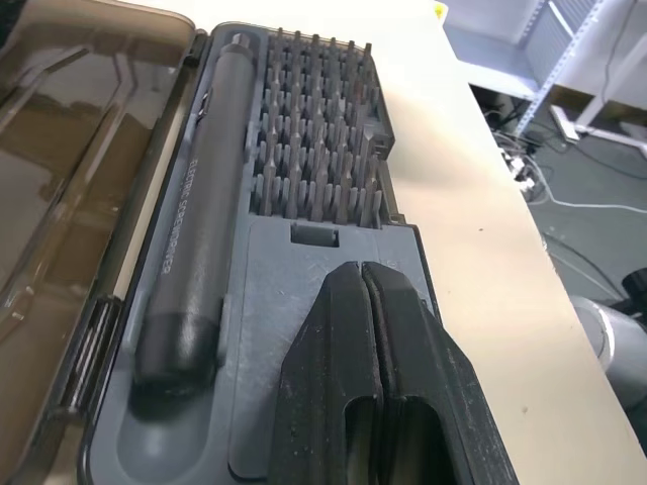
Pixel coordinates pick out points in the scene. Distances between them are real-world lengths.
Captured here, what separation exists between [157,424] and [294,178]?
8.4 centimetres

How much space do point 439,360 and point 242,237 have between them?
0.069 meters

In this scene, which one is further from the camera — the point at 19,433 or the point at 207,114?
the point at 207,114

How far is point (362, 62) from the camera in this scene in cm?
19.9

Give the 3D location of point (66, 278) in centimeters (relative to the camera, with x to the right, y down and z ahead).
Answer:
(-6.9, 0.9, 10.7)

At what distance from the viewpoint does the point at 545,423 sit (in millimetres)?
116

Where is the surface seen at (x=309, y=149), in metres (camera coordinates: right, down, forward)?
(-0.005, -0.035, 0.147)

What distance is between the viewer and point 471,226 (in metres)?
0.163

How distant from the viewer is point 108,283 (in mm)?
107

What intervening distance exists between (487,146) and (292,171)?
0.127 m

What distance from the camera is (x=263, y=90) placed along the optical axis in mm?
165

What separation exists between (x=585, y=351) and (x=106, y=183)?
6.80 inches

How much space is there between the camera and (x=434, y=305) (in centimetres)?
12.1

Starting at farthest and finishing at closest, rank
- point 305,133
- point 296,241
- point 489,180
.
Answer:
point 489,180 > point 305,133 > point 296,241

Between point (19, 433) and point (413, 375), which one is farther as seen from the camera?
point (19, 433)

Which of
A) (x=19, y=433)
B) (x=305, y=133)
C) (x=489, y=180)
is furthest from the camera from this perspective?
(x=489, y=180)

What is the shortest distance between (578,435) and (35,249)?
164 mm

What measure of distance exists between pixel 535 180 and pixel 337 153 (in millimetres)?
1138

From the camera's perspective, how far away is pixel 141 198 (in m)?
0.126

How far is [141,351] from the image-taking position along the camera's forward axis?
0.272ft

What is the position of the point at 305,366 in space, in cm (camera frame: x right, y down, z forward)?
(-0.3, 2.0, 6.5)

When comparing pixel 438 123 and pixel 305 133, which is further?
pixel 438 123

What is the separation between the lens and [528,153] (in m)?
1.196
